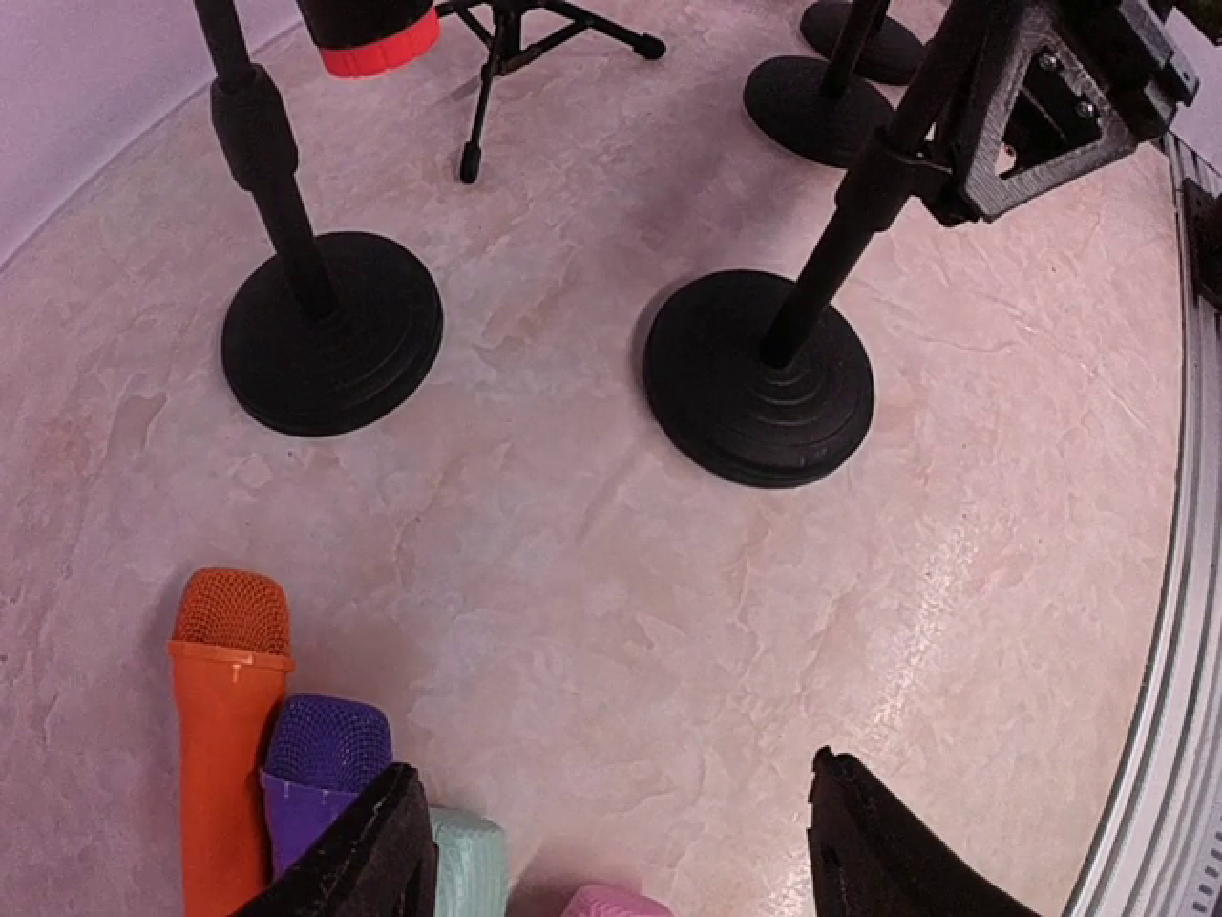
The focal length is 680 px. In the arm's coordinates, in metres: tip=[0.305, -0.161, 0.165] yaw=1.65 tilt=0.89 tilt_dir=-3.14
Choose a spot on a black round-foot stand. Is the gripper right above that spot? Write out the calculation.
Black round-foot stand: pixel (760, 425)
Spot straight below the gripper: (582, 769)
Gap right in the image ≈ 0.078 m
Gap up in the image ≈ 0.141 m
Image right, in the arm's axes = (cos(yaw), sin(yaw)) = (cos(1.65), sin(1.65)) = (-0.079, 0.997)
Image up, in the arm's axes = (-sin(yaw), cos(yaw)) = (-0.997, -0.079)
Move = gap right × image right + gap up × image up = 0.078 × (-0.079, 0.997) + 0.141 × (-0.997, -0.079) = (-0.147, 0.067) m
Goal = tip + move = (0.305, -0.161) + (-0.147, 0.067) = (0.158, -0.094) m
Distance to move = √((-0.147)² + 0.067²) = 0.162 m
Lined up (within 0.02 m)? 0.162 ≥ 0.02, so no
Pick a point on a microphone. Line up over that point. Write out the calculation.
Microphone: pixel (231, 658)
Spot straight below the gripper: (582, 769)
Gap right in the image ≈ -0.121 m
Gap up in the image ≈ 0.031 m
Image right, in the arm's axes = (cos(yaw), sin(yaw)) = (cos(1.65), sin(1.65)) = (-0.079, 0.997)
Image up, in the arm's axes = (-sin(yaw), cos(yaw)) = (-0.997, -0.079)
Move = gap right × image right + gap up × image up = -0.121 × (-0.079, 0.997) + 0.031 × (-0.997, -0.079) = (-0.021, -0.123) m
Goal = tip + move = (0.305, -0.161) + (-0.021, -0.123) = (0.284, -0.284) m
Distance to move = √((-0.021)² + (-0.123)²) = 0.125 m
Already lined up (within 0.02 m)? 0.125 ≥ 0.02, so no
